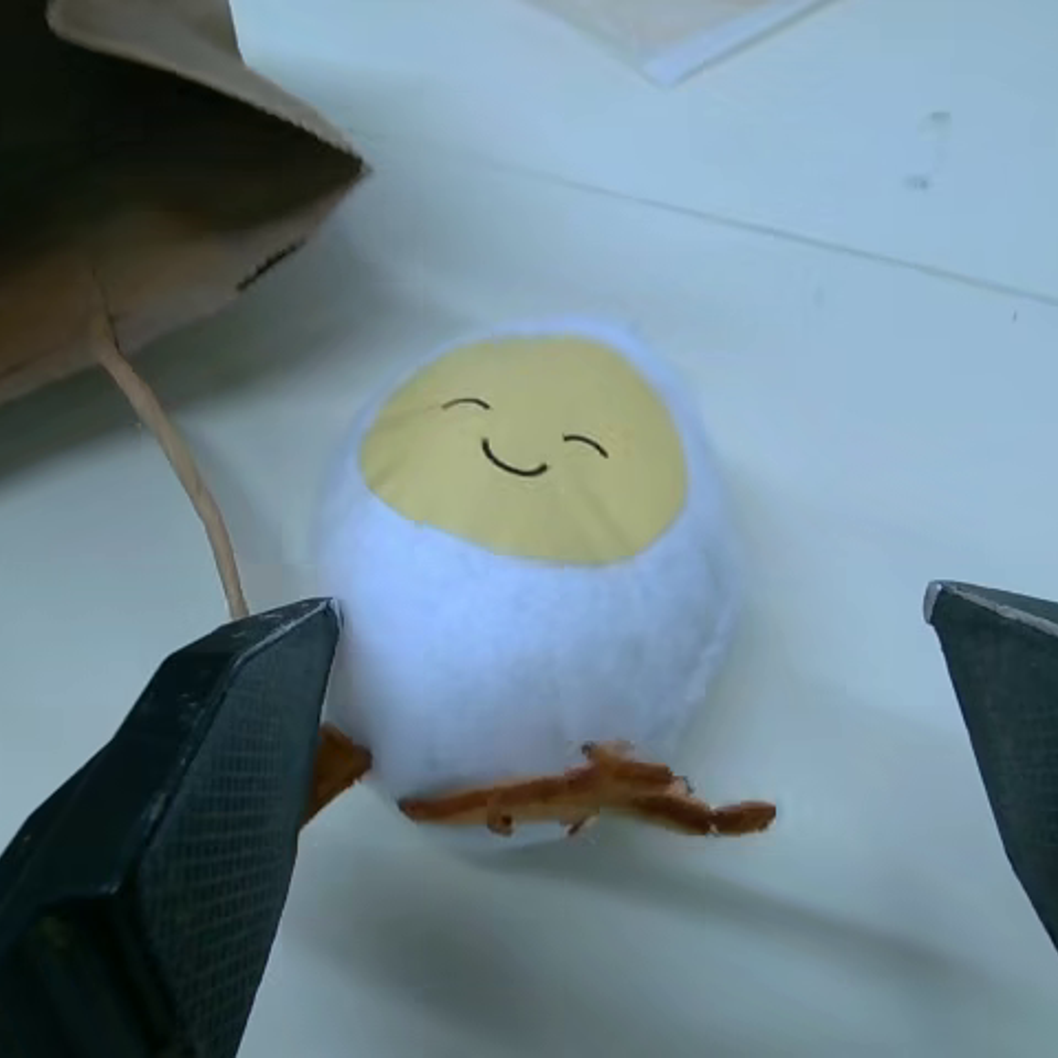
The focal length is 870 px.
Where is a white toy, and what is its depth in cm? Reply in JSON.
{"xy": [527, 545], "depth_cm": 10.6}
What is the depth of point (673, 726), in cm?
11.5
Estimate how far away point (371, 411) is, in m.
0.13
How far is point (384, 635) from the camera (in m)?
0.10
